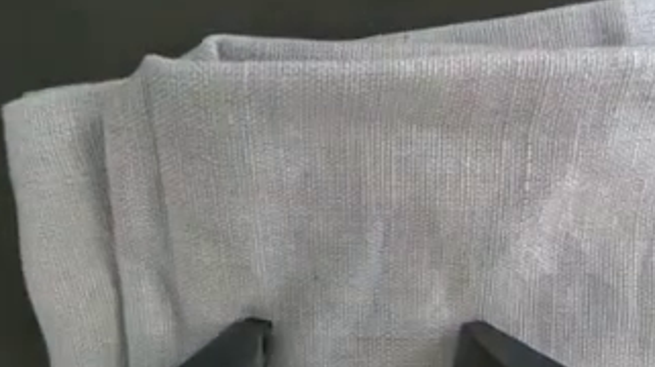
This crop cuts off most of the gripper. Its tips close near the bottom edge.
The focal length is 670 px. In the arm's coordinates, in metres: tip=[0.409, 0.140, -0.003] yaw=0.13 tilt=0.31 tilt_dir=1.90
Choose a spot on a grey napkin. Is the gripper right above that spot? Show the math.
Grey napkin: at (645, 176)
Spot straight below the gripper: (375, 359)
Offset right in the image ≈ 0.042 m
Offset up in the image ≈ 0.031 m
Image right, in the arm's axes = (cos(yaw), sin(yaw)) = (cos(0.13), sin(0.13)) = (0.992, 0.130)
Image up, in the arm's axes = (-sin(yaw), cos(yaw)) = (-0.130, 0.992)
Move = offset right × image right + offset up × image up = 0.042 × (0.992, 0.130) + 0.031 × (-0.130, 0.992) = (0.038, 0.036) m
Target = tip + move = (0.409, 0.140) + (0.038, 0.036) = (0.447, 0.176) m
Distance to move = √(0.038² + 0.036²) = 0.052 m
Lined up (within 0.02 m)? 0.052 ≥ 0.02, so no
